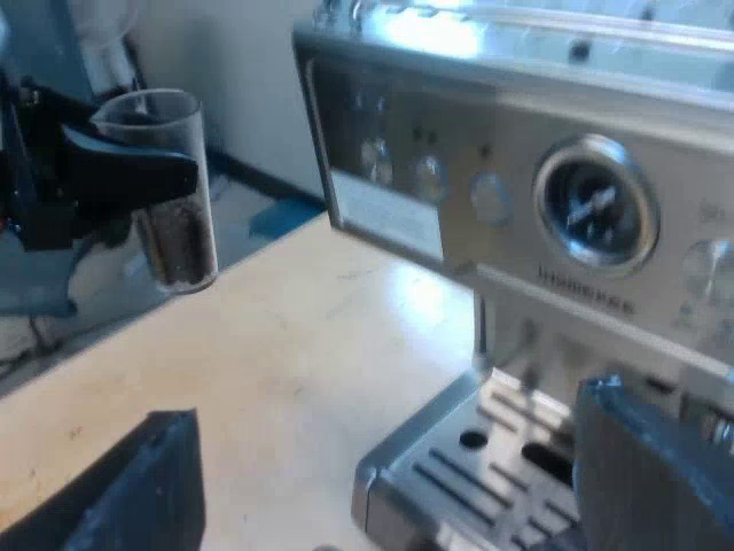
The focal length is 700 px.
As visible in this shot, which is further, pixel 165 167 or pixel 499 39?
pixel 165 167

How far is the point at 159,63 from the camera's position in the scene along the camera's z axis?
8.805 ft

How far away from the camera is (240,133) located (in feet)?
8.266

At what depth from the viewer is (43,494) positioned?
1.826ft

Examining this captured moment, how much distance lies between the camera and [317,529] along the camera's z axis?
0.491 meters

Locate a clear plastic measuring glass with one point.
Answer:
(161, 115)

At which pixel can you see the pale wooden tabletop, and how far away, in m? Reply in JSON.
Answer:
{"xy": [287, 344], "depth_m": 0.658}

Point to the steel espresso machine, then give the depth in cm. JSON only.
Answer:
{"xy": [492, 195], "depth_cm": 26.0}

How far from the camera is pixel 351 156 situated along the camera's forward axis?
31.5cm

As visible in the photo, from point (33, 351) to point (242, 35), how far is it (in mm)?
1126

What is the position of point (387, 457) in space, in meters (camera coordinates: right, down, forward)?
(0.006, 0.111, 0.461)

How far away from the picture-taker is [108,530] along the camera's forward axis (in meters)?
0.078

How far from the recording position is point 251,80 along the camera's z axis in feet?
7.529

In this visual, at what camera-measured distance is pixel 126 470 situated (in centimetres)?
8.7

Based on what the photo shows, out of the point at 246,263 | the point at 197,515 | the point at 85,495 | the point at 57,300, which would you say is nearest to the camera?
the point at 85,495

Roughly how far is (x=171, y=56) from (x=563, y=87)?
103.56 inches

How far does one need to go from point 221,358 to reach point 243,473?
0.145 m

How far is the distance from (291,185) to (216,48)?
506 millimetres

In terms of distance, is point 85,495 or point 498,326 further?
point 498,326

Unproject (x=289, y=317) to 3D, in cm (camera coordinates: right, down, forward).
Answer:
(-8.7, 2.9, 69.2)
